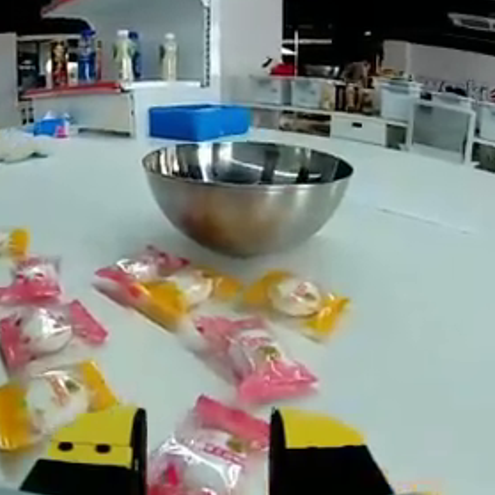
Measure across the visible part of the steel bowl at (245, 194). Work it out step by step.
Physical span ≈ 15.8 cm
Edges: (155, 199), (341, 199)
Span in pixels = 341 - 155 = 186 px
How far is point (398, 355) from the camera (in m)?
0.22
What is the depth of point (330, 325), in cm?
24.6
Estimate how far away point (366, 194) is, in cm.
56.9
